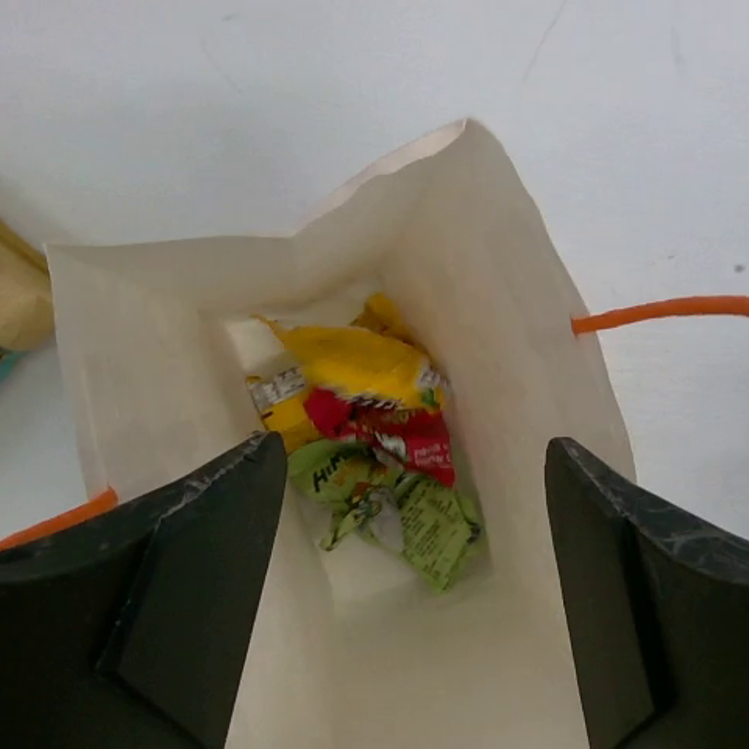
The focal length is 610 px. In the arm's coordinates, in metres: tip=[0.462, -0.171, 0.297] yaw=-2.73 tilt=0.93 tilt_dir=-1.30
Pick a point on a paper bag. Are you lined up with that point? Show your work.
Paper bag: at (364, 662)
Going straight down, the gripper lands at: (356, 420)
Offset right in the picture ≈ 0.002 m
Offset up in the picture ≈ -0.131 m
Picture right, in the arm's axes = (cos(yaw), sin(yaw)) = (cos(-2.73), sin(-2.73)) = (-0.916, -0.400)
Picture up, in the arm's axes = (-sin(yaw), cos(yaw)) = (0.400, -0.916)
Move = offset right * picture right + offset up * picture up = 0.002 * (-0.916, -0.400) + (-0.131) * (0.400, -0.916) = (-0.054, 0.119) m
Target = tip + move = (0.462, -0.171) + (-0.054, 0.119) = (0.408, -0.052) m
Distance to move = sqrt((-0.054)^2 + 0.119^2) = 0.131 m
Lined up (within 0.02 m)? 0.131 >= 0.02, so no
